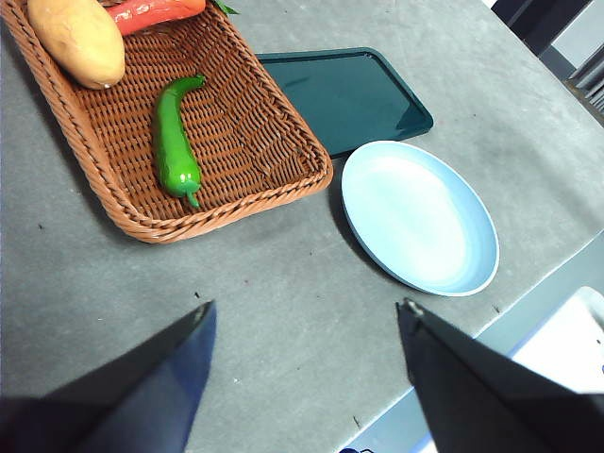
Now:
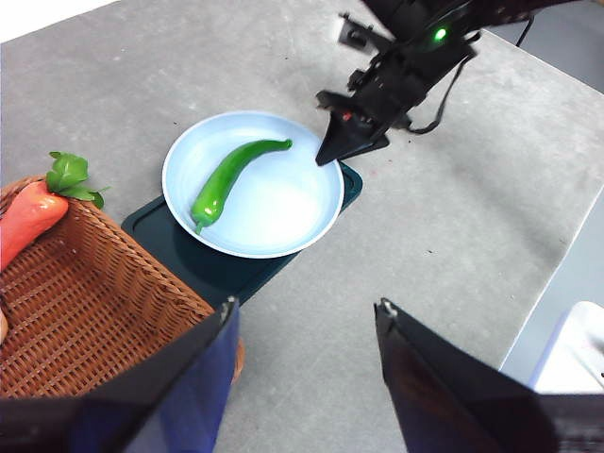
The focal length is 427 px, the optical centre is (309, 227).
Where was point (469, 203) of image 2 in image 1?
[513, 179]
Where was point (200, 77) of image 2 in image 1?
out of view
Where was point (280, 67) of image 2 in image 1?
[380, 15]
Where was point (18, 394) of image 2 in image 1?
[112, 134]
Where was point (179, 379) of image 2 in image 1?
on the gripper
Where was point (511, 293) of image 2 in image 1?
[534, 255]
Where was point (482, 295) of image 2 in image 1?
[512, 246]
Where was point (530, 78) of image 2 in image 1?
[575, 118]
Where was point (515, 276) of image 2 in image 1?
[540, 245]
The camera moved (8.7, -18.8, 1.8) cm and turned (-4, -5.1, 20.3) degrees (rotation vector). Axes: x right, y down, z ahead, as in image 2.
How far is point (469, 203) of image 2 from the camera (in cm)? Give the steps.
Same point in image 1: (513, 179)
Lens distortion: small
Corrected for the turn = (513, 179) rotated by (4, 5.1, -20.3) degrees = (528, 67)
Shift in y = 67 - 203 = -136 px
Pixels from centre = 67 - 227 = -160 px
Depth = (focal length · move down - pixels from centre · move ahead) / shift = (427 · (-18.8) - (-160) · 1.8) / (-136) = (-8027.6 - (-288)) / (-136) = -7739.6 / (-136) = 56.9 cm
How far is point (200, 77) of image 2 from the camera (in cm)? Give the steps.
Same point in image 1: out of view, so can't triangulate
Estimated depth ≈ 64.1 cm
